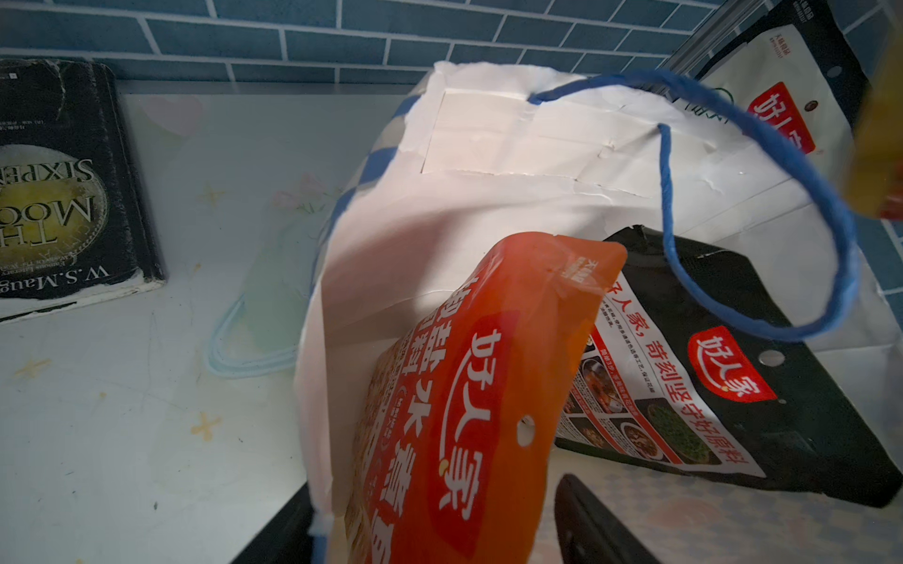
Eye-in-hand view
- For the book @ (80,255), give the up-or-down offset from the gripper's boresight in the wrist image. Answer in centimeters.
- 0.3 cm up.
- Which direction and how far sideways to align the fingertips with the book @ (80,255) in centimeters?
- 30.1 cm to the left.
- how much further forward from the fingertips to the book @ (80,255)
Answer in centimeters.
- 19.0 cm.
